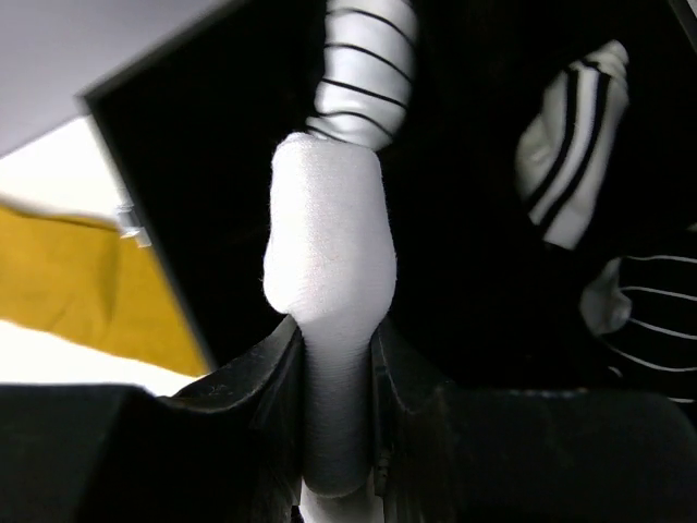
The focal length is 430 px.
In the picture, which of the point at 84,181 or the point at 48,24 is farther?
the point at 84,181

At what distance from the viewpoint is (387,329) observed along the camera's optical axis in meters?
0.12

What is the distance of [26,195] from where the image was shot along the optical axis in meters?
0.29

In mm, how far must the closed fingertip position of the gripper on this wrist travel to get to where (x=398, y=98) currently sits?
117

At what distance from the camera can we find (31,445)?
3.2 centimetres

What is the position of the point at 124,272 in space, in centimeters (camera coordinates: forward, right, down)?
(27.1, -14.8, 0.9)

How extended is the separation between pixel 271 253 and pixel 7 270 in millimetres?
262

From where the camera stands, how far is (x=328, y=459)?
0.12 metres

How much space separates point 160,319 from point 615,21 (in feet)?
0.95

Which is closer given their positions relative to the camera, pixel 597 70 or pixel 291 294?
pixel 291 294

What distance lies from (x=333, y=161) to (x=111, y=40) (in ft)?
0.65

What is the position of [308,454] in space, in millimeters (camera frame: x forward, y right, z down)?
(116, -13, 53)

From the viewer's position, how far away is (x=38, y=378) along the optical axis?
0.29 metres

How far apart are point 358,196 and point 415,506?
0.272ft

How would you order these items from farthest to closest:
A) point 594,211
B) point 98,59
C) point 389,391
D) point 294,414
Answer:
point 98,59
point 594,211
point 294,414
point 389,391

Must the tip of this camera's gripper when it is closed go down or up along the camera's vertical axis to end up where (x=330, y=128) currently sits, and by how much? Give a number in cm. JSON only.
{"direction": "up", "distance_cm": 8.1}

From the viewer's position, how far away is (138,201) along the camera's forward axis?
0.642 feet

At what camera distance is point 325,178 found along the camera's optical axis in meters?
0.12

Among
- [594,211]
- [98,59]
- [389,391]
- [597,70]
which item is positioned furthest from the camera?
[98,59]

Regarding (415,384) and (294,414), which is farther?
(294,414)

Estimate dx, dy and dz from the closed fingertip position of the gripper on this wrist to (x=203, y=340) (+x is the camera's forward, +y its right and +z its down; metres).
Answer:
(0.045, -0.065, 0.018)

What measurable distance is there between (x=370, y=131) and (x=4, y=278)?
26.4 centimetres

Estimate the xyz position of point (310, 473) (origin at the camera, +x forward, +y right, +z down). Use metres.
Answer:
(0.116, -0.013, 0.058)

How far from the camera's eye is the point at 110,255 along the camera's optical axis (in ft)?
0.89

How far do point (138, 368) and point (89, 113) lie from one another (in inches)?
6.47

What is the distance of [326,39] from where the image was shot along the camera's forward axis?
20.4 centimetres

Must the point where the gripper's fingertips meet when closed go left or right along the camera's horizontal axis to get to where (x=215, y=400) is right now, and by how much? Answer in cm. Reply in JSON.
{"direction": "left", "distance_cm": 1.8}
